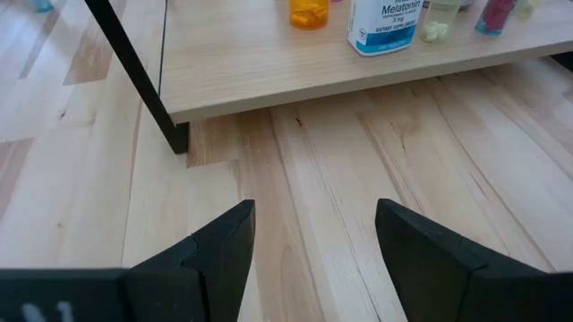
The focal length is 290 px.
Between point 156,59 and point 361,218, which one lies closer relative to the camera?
point 361,218

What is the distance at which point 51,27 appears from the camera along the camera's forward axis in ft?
1.286

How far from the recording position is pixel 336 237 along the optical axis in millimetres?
201

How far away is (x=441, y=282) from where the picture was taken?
67mm

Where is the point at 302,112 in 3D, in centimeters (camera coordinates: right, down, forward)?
(0.8, -4.7, 27.6)

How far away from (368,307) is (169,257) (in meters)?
0.146

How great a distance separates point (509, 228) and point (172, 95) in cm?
26.3

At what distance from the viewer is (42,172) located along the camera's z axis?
24.3cm

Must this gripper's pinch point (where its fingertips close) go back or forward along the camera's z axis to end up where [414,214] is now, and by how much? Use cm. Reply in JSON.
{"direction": "back", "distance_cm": 1.8}

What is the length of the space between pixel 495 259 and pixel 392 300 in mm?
130

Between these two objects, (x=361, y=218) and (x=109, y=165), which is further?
(x=109, y=165)

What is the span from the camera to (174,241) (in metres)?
0.203

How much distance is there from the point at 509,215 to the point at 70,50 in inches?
19.12

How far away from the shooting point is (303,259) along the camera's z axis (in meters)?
0.193

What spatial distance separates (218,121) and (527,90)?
301 mm

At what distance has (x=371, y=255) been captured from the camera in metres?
0.193

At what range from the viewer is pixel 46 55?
1.151ft

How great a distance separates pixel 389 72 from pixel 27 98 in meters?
0.361

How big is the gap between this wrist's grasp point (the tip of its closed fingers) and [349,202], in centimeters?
11.3

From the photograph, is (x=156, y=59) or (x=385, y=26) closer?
(x=385, y=26)

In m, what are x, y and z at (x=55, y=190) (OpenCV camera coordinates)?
(-0.191, 0.022, 0.232)

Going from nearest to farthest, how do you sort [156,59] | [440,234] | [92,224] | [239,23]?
1. [440,234]
2. [92,224]
3. [239,23]
4. [156,59]

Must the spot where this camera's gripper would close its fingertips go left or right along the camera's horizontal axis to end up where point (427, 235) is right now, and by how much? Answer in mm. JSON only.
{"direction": "right", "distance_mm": 24}

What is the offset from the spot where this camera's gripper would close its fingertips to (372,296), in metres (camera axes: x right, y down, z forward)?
(0.037, 0.063, 0.068)

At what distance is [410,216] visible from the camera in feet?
0.292

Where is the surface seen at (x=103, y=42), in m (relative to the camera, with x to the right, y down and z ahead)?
(-0.238, -0.150, 0.363)

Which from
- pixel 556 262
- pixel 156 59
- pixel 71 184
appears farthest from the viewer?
pixel 156 59
